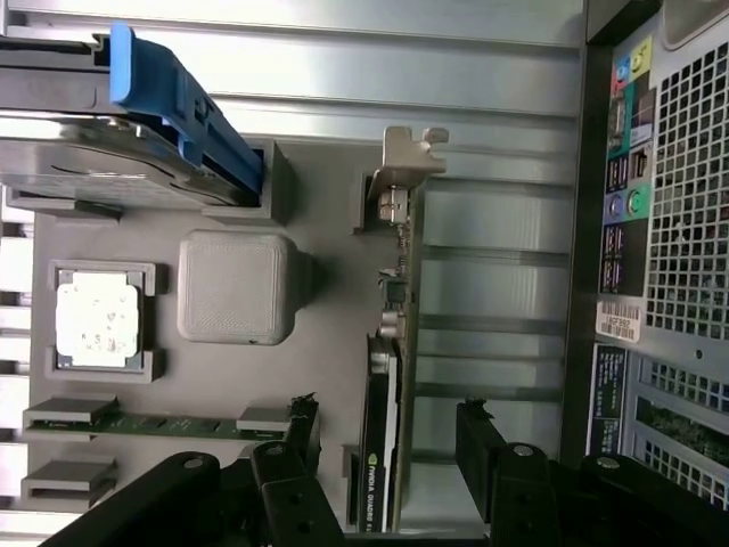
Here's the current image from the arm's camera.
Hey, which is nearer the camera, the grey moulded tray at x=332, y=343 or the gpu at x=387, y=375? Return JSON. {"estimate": "gpu"}
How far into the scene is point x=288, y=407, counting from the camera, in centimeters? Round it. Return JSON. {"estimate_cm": 26}
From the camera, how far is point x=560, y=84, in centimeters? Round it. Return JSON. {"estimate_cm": 26}
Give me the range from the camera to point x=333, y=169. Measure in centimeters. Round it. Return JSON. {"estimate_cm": 25}
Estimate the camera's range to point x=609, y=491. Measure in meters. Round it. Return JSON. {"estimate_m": 0.09}
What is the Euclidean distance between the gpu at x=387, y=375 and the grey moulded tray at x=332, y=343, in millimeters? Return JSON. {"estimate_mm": 82}
